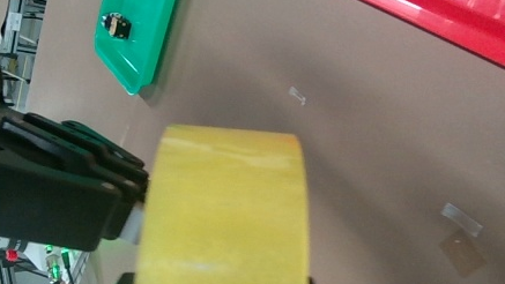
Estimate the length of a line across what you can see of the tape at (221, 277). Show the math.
True size ≈ 4.8 cm
Edges: (138, 266), (306, 278)
Apparent size = √((306 - 138)² + (278 - 266)²) = 168 px
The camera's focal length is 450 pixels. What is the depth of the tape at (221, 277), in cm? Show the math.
Distance from the camera = focal length × true size / apparent size = 450 × 4.8 / 168 = 12.9 cm
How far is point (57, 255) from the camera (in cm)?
92.4
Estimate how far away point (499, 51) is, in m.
0.294
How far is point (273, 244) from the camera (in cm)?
13.0
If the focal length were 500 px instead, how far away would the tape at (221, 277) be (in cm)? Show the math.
Distance from the camera = focal length × true size / apparent size = 500 × 4.8 / 168 = 14.3 cm
